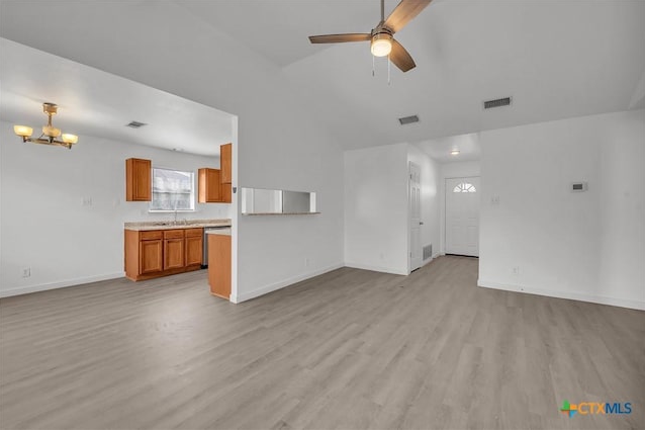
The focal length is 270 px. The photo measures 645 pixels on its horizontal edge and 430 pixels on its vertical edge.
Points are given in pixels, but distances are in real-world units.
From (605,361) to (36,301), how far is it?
257 inches

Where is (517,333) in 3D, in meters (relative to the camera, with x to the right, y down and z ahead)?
(2.05, 1.25, 2.85)

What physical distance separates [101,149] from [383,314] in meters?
5.61

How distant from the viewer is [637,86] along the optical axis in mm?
3234

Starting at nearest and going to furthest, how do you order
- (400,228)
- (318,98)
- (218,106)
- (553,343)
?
(553,343), (218,106), (318,98), (400,228)

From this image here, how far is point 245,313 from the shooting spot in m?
3.35

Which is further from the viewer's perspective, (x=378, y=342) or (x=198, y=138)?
(x=198, y=138)

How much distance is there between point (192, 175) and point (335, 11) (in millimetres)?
4946

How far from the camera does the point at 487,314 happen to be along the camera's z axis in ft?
11.1

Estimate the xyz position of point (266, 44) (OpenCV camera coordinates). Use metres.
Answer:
(-0.70, -2.12, 3.36)

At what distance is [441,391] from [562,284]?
340 centimetres

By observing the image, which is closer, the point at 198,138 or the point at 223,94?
the point at 223,94

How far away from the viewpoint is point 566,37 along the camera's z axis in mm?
2839

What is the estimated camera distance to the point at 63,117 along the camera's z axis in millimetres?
3871

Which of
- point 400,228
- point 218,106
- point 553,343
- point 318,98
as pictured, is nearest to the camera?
point 553,343

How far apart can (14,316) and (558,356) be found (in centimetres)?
580

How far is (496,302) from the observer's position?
3.81 metres

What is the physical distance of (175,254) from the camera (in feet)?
17.3

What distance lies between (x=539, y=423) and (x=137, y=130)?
5825mm

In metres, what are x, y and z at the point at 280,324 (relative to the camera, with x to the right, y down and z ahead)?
(-0.47, 1.23, 3.04)

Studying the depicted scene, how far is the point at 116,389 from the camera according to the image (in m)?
1.92

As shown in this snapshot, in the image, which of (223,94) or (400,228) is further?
(400,228)

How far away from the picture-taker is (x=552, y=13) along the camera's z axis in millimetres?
2634
